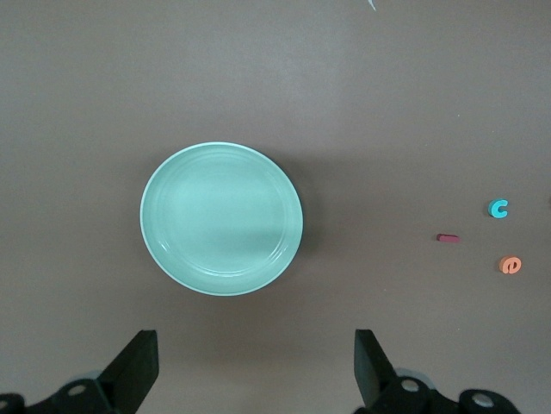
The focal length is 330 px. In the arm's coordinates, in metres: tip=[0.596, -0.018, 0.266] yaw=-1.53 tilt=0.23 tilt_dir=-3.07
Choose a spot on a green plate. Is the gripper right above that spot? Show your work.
Green plate: at (220, 211)
Going straight down, the gripper lands at: (267, 193)
Offset right in the image ≈ -0.060 m
Offset up in the image ≈ -0.023 m
Image right, in the arm's axes = (cos(yaw), sin(yaw)) = (cos(-1.53), sin(-1.53)) = (0.041, -0.999)
Image up, in the arm's axes = (-sin(yaw), cos(yaw)) = (0.999, 0.041)
Move = offset right × image right + offset up × image up = -0.060 × (0.041, -0.999) + (-0.023) × (0.999, 0.041) = (-0.025, 0.059) m
Target = tip + move = (0.596, -0.018) + (-0.025, 0.059) = (0.571, 0.041) m
Distance to move = √((-0.025)² + 0.059²) = 0.064 m
Lined up (within 0.02 m)? 0.064 ≥ 0.02, so no
